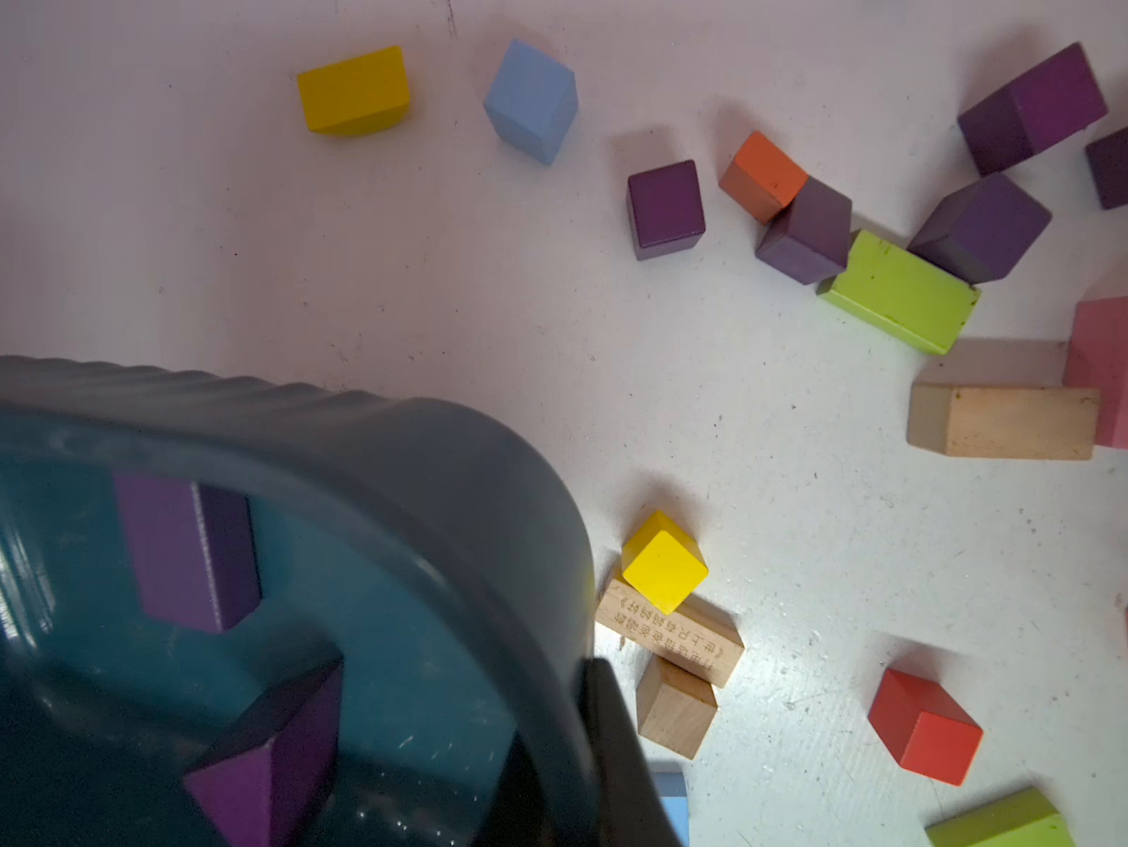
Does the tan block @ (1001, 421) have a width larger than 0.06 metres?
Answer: No
